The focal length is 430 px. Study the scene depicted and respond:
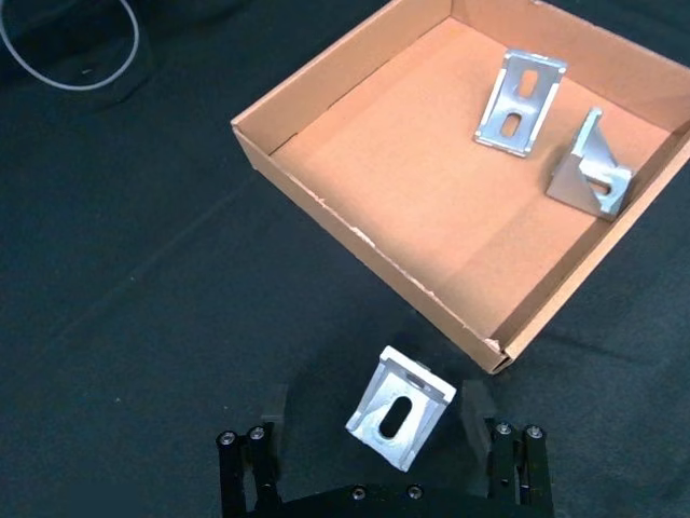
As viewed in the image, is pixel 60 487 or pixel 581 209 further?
pixel 581 209

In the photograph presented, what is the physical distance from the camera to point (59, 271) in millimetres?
268

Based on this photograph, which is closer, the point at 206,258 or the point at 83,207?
the point at 206,258

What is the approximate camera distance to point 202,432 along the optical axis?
21.8cm

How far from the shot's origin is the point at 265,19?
1.160 ft

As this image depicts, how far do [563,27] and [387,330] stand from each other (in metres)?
0.23

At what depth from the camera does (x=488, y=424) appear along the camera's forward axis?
0.14m

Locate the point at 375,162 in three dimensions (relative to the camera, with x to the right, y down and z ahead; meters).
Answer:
(0.021, -0.063, 0.276)

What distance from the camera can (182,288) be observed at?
25.4 centimetres

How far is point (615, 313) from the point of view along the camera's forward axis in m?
0.22

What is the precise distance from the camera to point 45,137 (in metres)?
0.32

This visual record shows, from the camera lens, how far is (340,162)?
0.917ft

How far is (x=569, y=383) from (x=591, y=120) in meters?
0.14

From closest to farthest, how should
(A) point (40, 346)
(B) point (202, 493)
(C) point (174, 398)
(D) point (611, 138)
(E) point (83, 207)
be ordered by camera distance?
(B) point (202, 493)
(C) point (174, 398)
(A) point (40, 346)
(D) point (611, 138)
(E) point (83, 207)

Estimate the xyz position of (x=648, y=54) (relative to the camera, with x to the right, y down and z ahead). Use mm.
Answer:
(179, -121, 247)

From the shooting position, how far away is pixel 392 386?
8.27 inches

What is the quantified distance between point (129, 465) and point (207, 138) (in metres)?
0.21

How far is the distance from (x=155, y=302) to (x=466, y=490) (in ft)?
0.64

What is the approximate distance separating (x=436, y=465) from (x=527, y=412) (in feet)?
0.17

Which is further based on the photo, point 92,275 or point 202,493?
point 92,275

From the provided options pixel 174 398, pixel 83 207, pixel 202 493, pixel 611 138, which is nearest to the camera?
pixel 202 493

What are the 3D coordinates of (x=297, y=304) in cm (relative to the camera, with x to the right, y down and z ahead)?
(-2.7, 2.6, 24.3)

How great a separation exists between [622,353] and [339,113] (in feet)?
0.74
